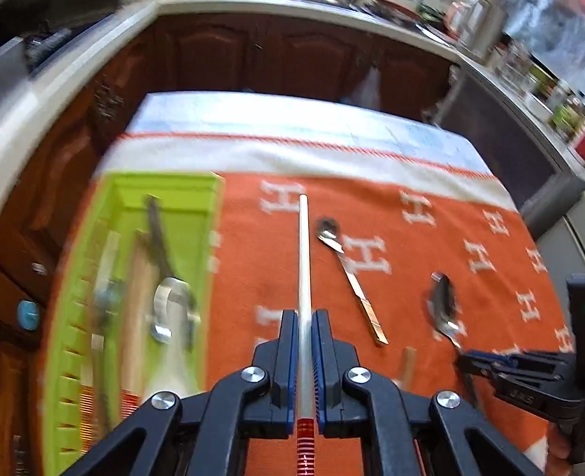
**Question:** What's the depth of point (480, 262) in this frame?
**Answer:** 12.8 in

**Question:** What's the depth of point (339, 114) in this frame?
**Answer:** 18.4 in

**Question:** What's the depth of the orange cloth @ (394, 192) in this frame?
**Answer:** 13.9 in

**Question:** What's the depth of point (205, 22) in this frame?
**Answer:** 26.4 in

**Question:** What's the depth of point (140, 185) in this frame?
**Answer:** 10.0 in

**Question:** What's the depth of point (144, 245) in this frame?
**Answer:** 9.8 in

